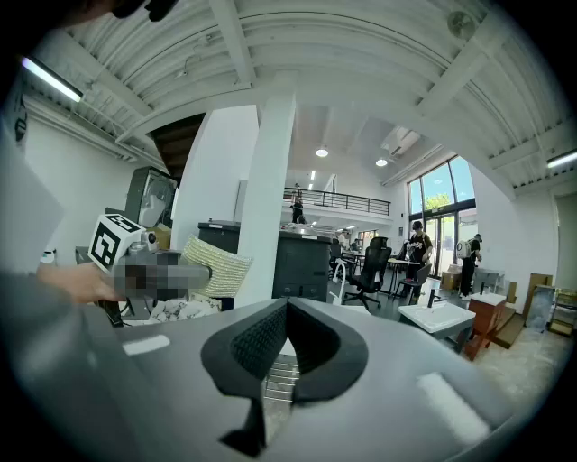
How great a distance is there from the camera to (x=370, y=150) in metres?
5.290

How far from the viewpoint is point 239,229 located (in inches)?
41.91

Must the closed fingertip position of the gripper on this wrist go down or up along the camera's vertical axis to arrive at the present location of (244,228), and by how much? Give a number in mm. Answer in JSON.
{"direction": "up", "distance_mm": 75}

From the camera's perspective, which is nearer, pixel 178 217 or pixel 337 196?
pixel 178 217

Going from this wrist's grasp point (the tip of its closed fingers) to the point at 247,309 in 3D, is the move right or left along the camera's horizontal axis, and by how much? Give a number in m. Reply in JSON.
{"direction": "left", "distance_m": 0.021}

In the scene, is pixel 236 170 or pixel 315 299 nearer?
pixel 315 299

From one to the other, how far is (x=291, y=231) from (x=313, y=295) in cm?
57.6

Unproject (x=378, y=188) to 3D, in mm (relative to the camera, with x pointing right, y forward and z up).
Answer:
(4748, 6297, 2355)

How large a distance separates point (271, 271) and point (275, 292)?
0.853ft

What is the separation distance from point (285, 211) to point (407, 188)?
6.047 metres

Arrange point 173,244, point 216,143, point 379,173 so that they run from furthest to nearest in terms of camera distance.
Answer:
point 379,173
point 216,143
point 173,244

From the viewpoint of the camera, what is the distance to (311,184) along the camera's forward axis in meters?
6.754

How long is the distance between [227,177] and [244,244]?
1.457 metres

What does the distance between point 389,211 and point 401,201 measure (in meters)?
0.902

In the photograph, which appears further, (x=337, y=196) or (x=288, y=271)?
(x=337, y=196)

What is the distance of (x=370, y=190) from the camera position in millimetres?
6352

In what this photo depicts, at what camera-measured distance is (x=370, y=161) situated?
19.652ft

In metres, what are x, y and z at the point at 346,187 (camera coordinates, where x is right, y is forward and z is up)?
(2.932, 6.423, 2.295)

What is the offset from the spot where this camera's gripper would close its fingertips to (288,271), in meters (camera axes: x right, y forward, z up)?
(-0.001, 0.946, -0.255)

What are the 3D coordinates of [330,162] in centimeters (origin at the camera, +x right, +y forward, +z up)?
(207.4, 622.1, 348.1)

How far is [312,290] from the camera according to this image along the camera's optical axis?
1081 mm

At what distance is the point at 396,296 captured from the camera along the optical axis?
216.7cm

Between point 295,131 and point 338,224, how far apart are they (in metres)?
5.040

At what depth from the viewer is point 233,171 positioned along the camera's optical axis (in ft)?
6.282

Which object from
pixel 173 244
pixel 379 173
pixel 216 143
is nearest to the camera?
pixel 173 244

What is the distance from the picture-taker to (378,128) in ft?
13.204

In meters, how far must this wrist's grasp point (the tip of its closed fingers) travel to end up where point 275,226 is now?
0.771
